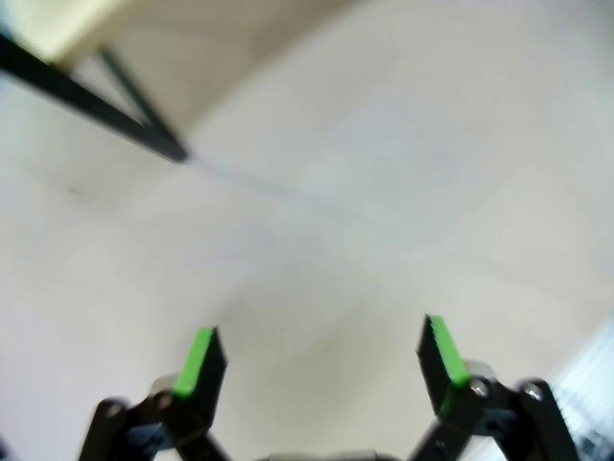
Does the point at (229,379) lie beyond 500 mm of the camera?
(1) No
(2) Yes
1
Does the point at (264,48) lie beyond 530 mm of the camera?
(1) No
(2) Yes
1
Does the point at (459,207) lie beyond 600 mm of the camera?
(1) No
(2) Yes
1
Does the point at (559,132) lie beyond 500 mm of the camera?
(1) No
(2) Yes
1
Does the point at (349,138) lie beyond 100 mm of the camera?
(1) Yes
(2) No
1
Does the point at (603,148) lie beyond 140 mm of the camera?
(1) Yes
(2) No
1
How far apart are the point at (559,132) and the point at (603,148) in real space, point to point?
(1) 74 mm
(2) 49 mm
1
